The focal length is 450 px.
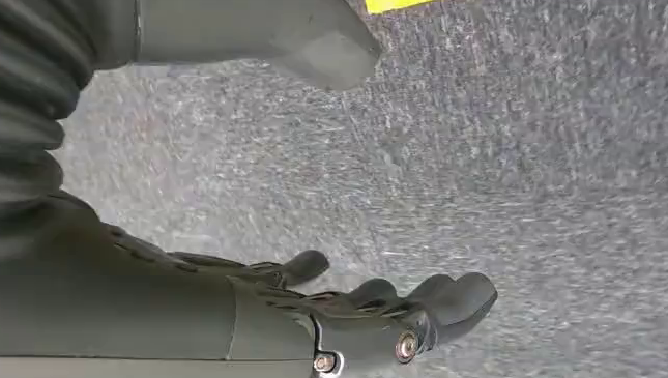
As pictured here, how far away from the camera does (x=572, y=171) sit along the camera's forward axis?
61.9 centimetres

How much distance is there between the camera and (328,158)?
862 mm

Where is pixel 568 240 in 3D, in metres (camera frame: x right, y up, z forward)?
(0.366, -0.081, 0.670)

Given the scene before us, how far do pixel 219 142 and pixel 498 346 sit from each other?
717mm

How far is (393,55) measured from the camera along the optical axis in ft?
2.288

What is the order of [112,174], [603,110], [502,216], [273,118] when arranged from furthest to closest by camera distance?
1. [112,174]
2. [273,118]
3. [502,216]
4. [603,110]

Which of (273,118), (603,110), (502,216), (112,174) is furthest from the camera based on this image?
(112,174)

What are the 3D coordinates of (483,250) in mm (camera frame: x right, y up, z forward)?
(260, -106, 761)

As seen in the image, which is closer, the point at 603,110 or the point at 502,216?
the point at 603,110

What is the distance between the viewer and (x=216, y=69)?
3.029ft

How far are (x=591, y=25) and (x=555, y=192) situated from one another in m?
0.242

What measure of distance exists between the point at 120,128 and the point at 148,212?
243 millimetres

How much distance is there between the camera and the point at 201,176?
1096 mm

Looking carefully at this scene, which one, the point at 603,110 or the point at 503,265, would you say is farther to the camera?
the point at 503,265

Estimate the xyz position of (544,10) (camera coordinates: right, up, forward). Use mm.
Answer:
(273, 232, 552)

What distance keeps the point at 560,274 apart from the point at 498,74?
34.3cm

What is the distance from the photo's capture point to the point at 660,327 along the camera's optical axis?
0.648 m

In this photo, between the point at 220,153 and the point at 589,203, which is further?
the point at 220,153

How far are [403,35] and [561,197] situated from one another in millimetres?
343

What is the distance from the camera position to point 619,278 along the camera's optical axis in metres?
0.650

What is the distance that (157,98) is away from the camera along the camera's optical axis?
1064mm

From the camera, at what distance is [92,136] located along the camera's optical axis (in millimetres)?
1285

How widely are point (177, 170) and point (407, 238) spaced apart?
61.5 cm
